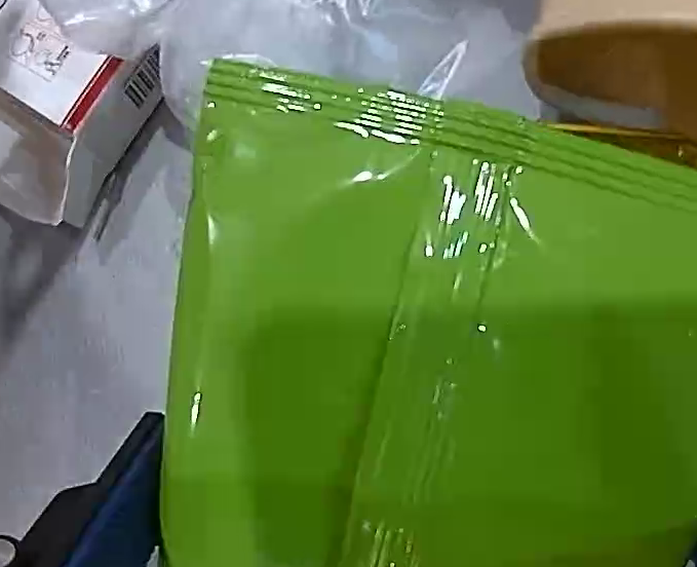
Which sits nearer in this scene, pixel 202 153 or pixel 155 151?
pixel 202 153

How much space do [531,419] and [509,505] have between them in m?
0.013

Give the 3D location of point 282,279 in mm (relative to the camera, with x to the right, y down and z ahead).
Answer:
(-9, 0, 87)

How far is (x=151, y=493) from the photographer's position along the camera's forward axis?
0.095 meters

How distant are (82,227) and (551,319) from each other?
9.5 centimetres

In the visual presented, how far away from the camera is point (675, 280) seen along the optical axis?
0.076 m

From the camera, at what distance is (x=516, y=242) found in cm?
8.0

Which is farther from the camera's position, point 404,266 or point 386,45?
point 386,45

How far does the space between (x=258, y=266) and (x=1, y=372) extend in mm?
74

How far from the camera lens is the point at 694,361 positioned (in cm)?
7.5

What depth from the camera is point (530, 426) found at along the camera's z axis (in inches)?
3.19

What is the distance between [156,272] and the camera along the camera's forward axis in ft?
0.393

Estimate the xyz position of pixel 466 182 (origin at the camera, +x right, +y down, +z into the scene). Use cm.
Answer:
(1.5, -1.3, 8.1)

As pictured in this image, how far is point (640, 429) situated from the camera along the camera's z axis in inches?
3.06

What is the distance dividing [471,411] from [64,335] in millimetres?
84

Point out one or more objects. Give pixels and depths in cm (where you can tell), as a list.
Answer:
- white medicine box (84, 47)
- green pouch (473, 387): 8.2 cm

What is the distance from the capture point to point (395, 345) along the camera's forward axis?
84mm
